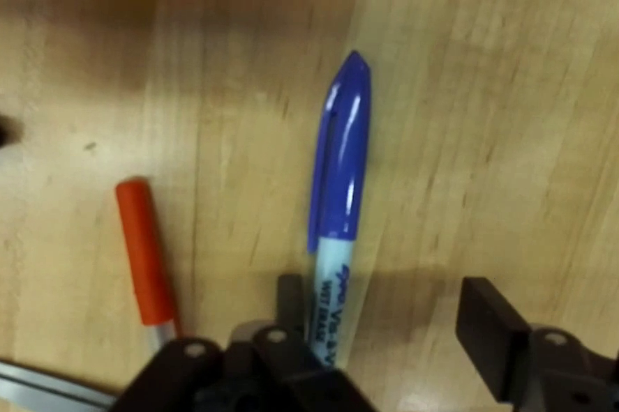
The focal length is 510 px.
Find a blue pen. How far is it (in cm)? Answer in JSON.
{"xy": [340, 155], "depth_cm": 14.9}
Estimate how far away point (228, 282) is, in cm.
16.5
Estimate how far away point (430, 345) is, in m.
0.185
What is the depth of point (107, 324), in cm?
16.1
